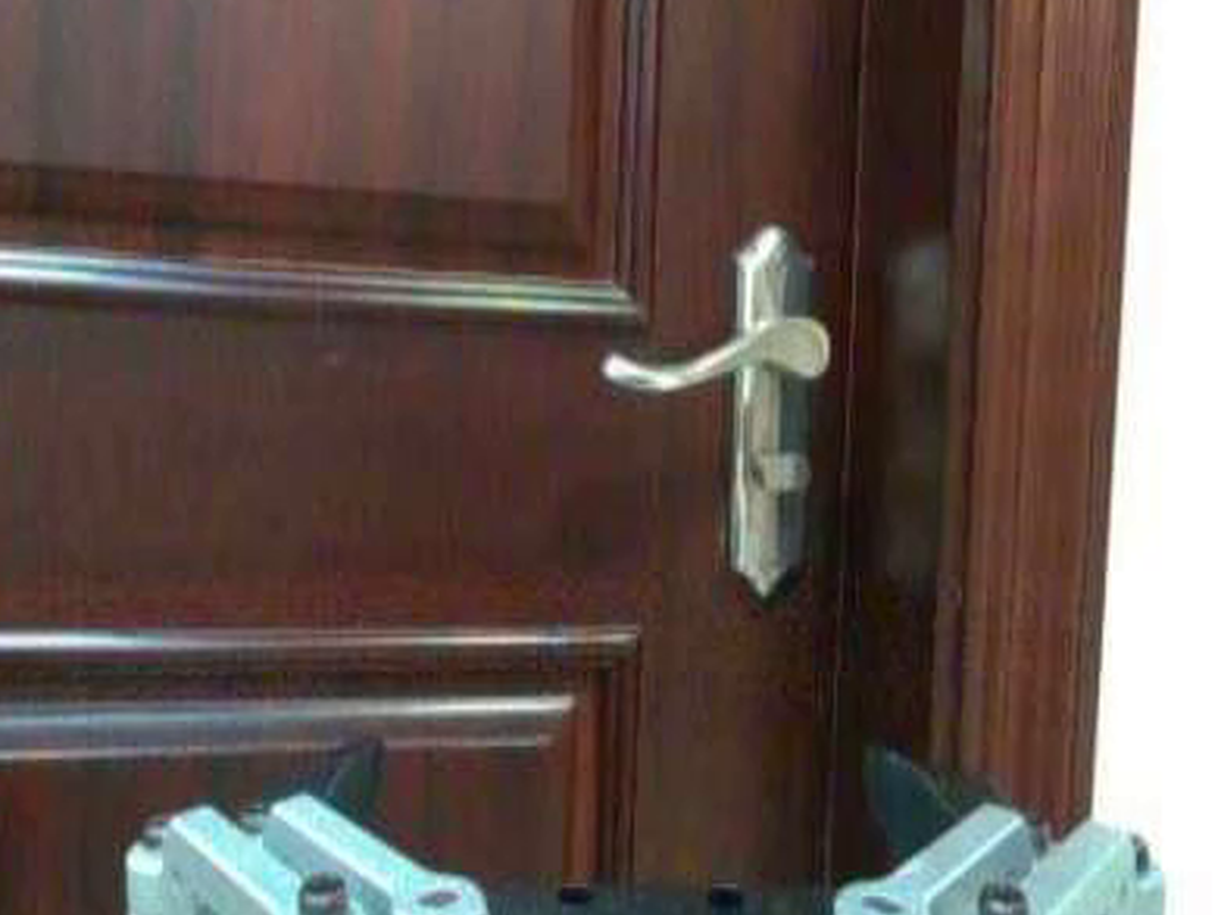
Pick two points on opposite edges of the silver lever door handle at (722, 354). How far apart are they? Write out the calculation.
Real size ≈ 11.6 cm
Edge pixels: (603, 366), (830, 345)
Size in pixels = √((830 − 603)² + (366 − 345)²) = 228 px
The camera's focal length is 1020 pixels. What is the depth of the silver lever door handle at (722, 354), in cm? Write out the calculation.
Distance from the camera = focal length × real size ÷ size in pixels = 1020 × 11.6 ÷ 228 = 51.9 cm
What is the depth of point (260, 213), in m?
0.502
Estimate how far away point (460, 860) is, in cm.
54.1
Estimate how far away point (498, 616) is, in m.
0.536
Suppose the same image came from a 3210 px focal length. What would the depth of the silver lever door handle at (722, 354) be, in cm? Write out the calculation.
Distance from the camera = focal length × real size ÷ size in pixels = 3210 × 11.6 ÷ 228 = 163.3 cm
